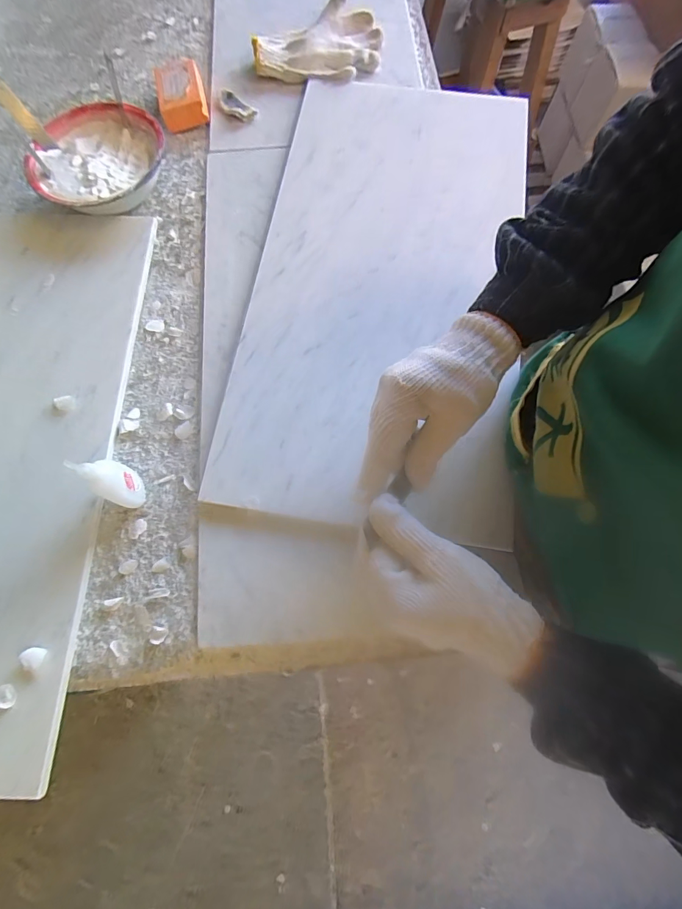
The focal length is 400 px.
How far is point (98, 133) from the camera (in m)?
0.475
